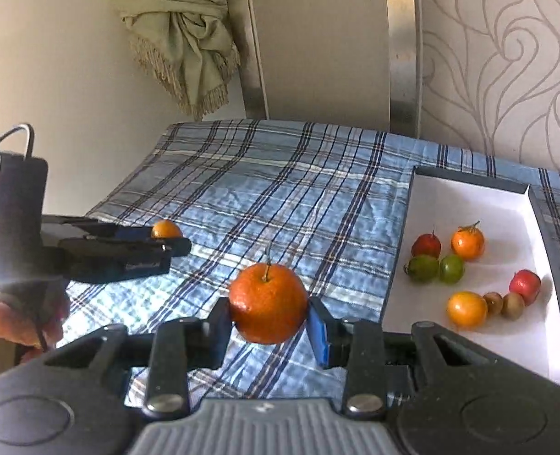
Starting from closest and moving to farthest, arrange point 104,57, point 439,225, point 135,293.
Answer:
point 135,293 → point 439,225 → point 104,57

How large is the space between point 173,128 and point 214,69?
15.4 centimetres

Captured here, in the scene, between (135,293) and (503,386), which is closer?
(503,386)

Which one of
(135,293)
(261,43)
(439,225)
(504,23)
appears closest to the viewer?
(135,293)

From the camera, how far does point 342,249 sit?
0.373m

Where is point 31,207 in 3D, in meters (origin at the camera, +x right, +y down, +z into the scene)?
(-0.146, -0.011, 0.161)

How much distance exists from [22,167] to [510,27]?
71.4cm

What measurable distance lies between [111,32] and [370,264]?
2.134ft

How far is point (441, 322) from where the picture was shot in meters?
0.275

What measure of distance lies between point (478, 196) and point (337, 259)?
0.219 meters

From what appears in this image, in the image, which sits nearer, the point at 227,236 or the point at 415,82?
the point at 227,236

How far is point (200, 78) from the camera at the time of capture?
651mm

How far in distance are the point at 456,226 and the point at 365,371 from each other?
36.4 centimetres

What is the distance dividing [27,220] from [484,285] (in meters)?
0.388

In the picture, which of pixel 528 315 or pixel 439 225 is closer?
pixel 528 315

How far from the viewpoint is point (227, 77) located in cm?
70.2

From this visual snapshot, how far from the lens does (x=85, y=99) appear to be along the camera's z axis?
552 millimetres

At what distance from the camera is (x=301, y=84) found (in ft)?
2.196

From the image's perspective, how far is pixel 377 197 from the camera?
44.5 centimetres

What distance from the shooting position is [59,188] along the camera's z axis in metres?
0.555

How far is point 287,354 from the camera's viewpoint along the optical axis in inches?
10.55

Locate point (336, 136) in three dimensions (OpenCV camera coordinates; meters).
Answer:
(0.096, -0.154, 0.557)

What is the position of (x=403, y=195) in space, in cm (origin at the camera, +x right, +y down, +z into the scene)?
(16.8, -4.3, 44.1)
